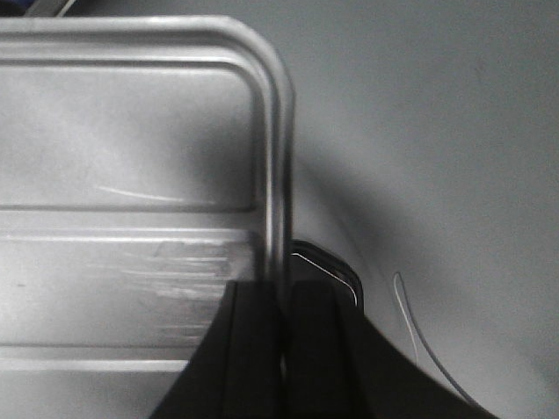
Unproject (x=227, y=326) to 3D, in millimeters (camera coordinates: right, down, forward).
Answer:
(-11, 24, 89)

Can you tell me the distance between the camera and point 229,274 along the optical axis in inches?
5.24

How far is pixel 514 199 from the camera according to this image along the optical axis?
99.3 cm

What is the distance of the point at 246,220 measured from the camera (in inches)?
5.06

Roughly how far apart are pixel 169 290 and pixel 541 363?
1.109 m

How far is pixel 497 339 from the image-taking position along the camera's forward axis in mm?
966

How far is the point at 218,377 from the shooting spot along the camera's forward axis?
74mm

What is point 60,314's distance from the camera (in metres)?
0.140

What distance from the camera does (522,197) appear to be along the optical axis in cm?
101.4

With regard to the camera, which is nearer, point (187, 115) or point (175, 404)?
point (175, 404)

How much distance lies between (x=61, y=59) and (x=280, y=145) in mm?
61

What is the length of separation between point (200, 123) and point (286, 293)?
2.04 inches

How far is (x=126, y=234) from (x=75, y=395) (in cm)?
7.1

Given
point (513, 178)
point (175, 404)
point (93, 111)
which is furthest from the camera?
point (513, 178)

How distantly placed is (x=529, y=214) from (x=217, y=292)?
1057 millimetres

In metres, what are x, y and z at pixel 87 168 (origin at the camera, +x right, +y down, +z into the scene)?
(-0.054, -0.012, 0.123)

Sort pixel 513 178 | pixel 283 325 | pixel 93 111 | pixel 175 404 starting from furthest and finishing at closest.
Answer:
pixel 513 178, pixel 93 111, pixel 283 325, pixel 175 404

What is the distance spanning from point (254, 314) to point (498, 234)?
39.22 inches

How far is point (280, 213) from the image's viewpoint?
0.407ft

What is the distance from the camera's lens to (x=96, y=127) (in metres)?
0.120

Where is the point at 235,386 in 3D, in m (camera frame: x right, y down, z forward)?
(-0.007, 0.029, 0.072)

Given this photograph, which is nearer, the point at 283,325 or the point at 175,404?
the point at 175,404
